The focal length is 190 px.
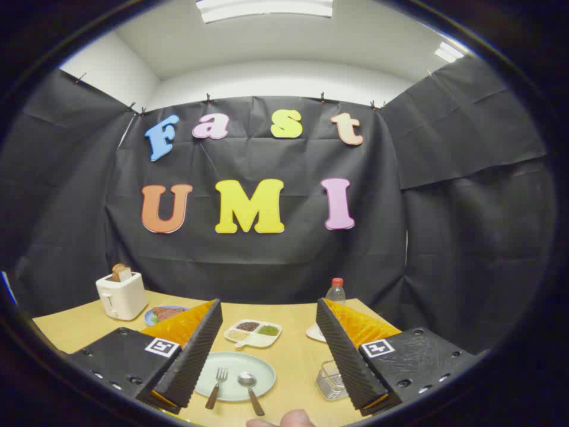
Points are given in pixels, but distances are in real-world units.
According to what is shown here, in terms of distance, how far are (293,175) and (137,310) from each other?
0.98 meters

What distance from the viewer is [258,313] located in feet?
2.14

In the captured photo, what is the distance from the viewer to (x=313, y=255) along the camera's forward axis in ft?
2.99

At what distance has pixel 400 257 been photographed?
855 mm

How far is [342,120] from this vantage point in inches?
38.77

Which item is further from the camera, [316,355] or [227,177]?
[227,177]

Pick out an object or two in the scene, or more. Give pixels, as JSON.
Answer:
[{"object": "wire cutlery holder", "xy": [332, 381]}, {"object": "round plate", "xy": [262, 369]}, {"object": "metal fork", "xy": [220, 378]}]

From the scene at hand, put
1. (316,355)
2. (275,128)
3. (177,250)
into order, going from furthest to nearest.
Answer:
(275,128) → (177,250) → (316,355)

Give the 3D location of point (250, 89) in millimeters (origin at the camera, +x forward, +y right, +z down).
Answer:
(1000, -215, -959)

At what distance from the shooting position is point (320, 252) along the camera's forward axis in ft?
3.01

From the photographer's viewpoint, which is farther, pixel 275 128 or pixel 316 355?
pixel 275 128

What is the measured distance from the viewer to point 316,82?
1038mm

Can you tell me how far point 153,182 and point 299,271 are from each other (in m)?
0.96

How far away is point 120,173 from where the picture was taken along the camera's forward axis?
2.731 ft

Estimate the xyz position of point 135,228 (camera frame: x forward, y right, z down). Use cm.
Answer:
(82.1, -82.7, 9.0)

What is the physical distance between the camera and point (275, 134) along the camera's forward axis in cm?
95.2

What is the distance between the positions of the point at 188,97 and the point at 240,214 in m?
1.06

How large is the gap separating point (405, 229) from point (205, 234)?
40.60 inches
